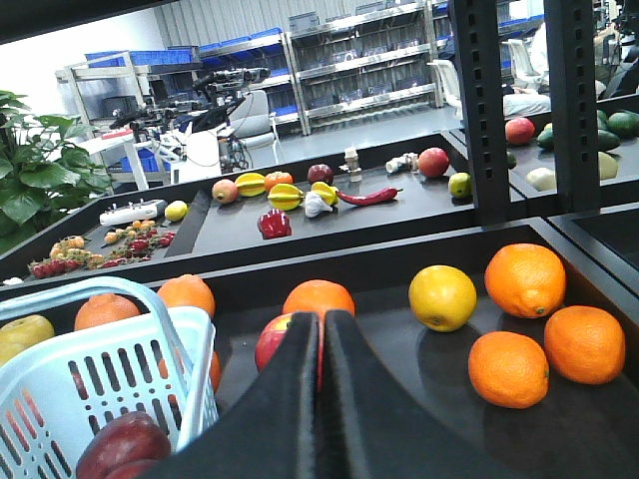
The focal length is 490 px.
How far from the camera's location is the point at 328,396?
0.09m

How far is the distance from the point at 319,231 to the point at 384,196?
0.20m

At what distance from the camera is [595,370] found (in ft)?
1.54

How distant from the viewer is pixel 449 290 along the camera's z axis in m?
0.61

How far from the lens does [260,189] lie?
153.8 centimetres

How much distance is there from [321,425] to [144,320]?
45.0 centimetres

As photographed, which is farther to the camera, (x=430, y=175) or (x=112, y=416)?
(x=430, y=175)

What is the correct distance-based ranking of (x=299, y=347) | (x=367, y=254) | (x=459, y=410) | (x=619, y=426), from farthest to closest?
(x=367, y=254), (x=459, y=410), (x=619, y=426), (x=299, y=347)

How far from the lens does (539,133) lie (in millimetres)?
1458

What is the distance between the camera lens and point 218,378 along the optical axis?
62.0 cm

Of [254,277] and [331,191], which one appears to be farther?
[331,191]

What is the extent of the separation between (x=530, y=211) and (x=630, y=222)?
0.15 metres

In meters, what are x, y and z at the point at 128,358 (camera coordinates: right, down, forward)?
(-0.196, 0.138, 0.519)

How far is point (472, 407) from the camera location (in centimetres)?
50.1

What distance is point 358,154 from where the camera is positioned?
5.031 ft

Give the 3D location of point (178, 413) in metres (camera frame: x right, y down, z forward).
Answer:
(-0.147, 0.200, 0.531)

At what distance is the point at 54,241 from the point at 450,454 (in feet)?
5.04

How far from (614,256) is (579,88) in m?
0.25

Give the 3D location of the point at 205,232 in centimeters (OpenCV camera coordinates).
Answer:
(-29.2, 1.6, 129.4)

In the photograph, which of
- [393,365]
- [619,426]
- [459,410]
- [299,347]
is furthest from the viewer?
[393,365]

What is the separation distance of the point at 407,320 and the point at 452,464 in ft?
2.11

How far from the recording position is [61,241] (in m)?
1.37

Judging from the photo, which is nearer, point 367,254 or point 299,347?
point 299,347
